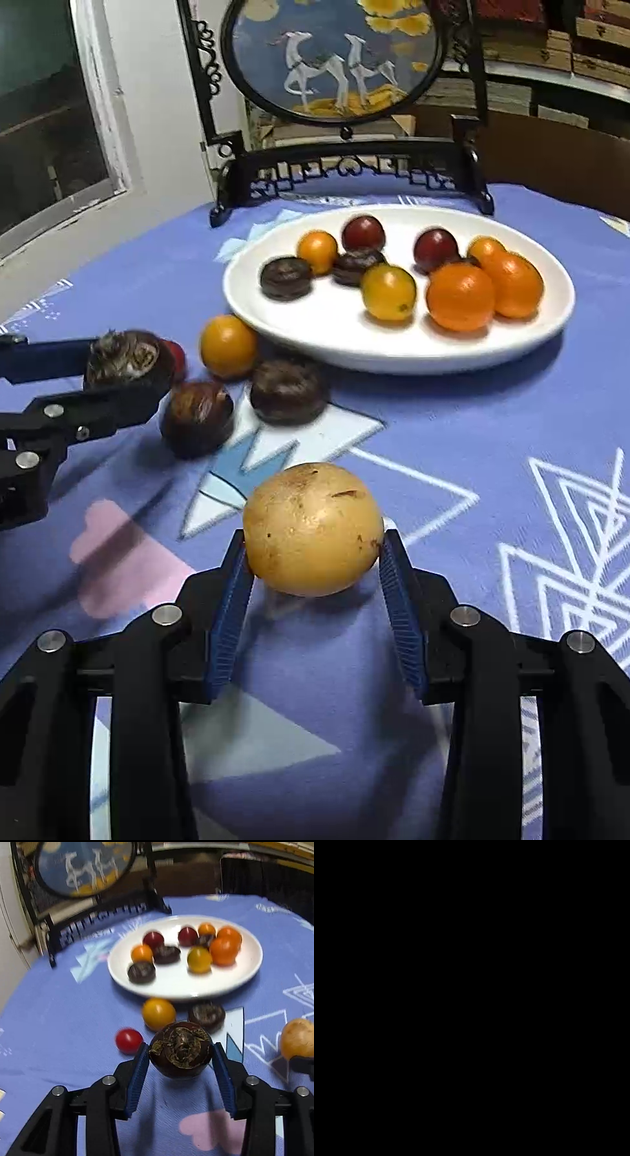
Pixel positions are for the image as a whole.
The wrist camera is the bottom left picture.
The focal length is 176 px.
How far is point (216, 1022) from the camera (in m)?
0.184
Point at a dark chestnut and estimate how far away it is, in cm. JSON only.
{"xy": [181, 1053], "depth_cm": 10.5}
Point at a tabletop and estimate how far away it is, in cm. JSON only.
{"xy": [54, 1030], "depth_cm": 21.6}
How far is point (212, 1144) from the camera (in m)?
0.113
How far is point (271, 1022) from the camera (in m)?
0.194
